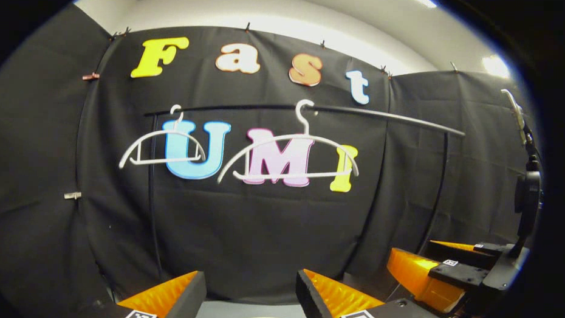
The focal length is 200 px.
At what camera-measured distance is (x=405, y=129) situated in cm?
108.8

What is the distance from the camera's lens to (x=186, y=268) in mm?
808

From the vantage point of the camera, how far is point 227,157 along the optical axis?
0.888m

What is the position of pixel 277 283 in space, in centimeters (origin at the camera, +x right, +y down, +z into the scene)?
(0.3, 83.9, 94.3)

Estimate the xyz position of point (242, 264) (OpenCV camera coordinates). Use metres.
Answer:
(-0.203, 0.645, 0.887)

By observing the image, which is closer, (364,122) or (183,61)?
(183,61)

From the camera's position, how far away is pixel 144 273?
0.741 m

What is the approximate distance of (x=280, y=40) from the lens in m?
0.949

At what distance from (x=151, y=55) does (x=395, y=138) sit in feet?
5.087

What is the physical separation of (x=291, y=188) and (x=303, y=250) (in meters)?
0.443

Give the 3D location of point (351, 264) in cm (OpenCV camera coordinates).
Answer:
(55.6, 86.1, 119.2)

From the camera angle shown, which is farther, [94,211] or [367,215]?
[367,215]

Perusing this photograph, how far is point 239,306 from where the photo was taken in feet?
2.807

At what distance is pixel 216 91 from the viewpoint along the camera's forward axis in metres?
0.864

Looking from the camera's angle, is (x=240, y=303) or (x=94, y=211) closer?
(x=94, y=211)

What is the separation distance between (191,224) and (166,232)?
6.01 inches

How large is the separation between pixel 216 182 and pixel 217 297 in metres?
0.830

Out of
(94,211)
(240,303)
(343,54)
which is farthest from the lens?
(343,54)

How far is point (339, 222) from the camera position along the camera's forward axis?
3.555 feet

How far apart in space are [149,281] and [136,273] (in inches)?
4.07

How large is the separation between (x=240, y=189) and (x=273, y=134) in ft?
1.126

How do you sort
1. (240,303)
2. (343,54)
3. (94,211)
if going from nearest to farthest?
(94,211) → (240,303) → (343,54)

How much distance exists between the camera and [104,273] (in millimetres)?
615
